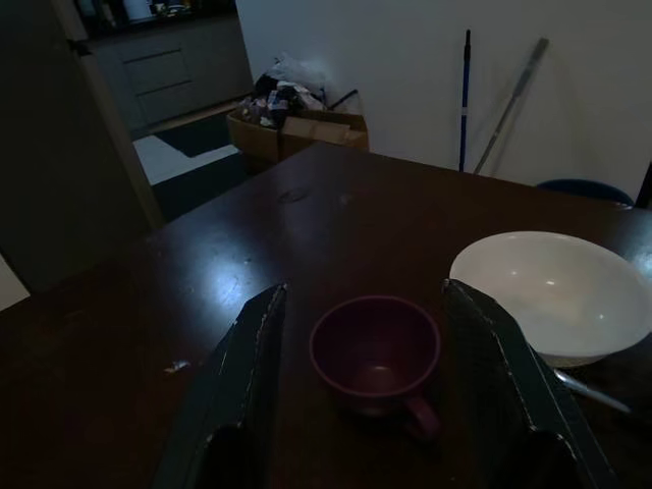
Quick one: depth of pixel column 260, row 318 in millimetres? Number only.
88
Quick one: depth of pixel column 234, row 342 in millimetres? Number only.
81
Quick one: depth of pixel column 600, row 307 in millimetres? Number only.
354
